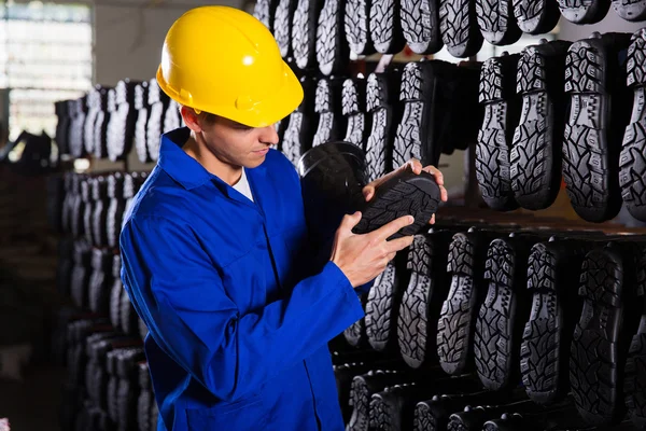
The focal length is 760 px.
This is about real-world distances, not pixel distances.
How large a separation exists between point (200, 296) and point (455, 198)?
253 centimetres

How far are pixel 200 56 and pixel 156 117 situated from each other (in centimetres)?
235

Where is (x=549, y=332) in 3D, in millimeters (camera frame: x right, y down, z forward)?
(541, 279, 1822)

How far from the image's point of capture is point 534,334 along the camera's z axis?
1.85 m

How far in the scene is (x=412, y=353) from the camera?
2.27 meters

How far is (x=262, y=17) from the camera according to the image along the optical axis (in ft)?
10.2

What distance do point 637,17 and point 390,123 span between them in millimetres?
868

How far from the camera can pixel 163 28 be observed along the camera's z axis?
993 cm

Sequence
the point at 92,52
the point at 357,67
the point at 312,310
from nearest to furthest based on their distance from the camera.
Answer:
1. the point at 312,310
2. the point at 357,67
3. the point at 92,52

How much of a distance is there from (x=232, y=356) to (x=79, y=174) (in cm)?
389

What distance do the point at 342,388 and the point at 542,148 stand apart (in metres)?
1.13

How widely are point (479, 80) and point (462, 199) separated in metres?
1.70

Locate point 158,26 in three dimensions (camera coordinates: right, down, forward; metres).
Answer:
(-2.13, -2.45, 9.88)

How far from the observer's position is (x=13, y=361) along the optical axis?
591cm

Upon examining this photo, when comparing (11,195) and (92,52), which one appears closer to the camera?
(11,195)

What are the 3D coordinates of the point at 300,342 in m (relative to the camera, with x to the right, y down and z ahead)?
(-0.04, 0.24, 1.45)

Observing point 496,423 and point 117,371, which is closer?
point 496,423

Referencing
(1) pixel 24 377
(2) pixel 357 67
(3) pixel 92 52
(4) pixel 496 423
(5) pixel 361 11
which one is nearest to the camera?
(4) pixel 496 423

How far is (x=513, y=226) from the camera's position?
2.33 metres

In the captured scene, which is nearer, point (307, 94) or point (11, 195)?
point (307, 94)

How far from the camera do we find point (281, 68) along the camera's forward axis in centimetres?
161

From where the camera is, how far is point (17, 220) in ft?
22.1

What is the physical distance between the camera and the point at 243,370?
141 cm
